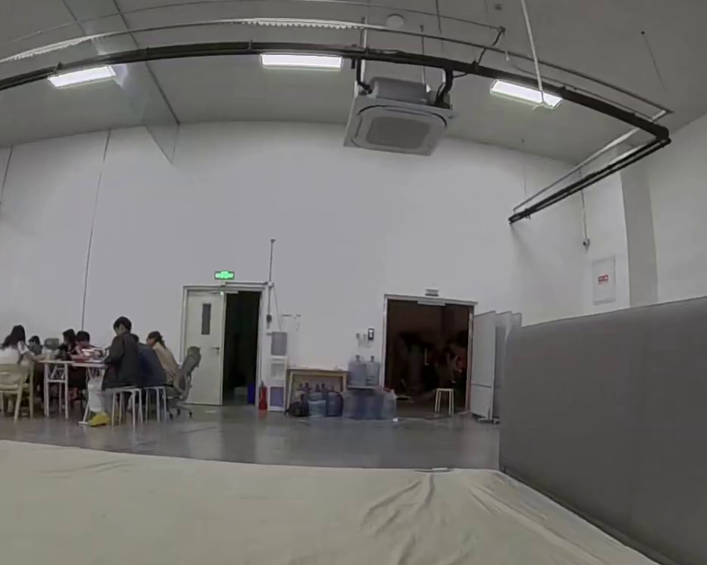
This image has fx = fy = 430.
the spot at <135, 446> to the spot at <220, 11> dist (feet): 17.5
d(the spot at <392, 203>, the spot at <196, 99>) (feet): 13.1
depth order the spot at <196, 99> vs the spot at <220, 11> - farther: spot at <196, 99>
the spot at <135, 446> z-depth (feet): 11.7
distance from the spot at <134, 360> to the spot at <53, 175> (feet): 17.7
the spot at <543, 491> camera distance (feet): 3.4
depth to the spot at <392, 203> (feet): 25.8
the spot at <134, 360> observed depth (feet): 14.8
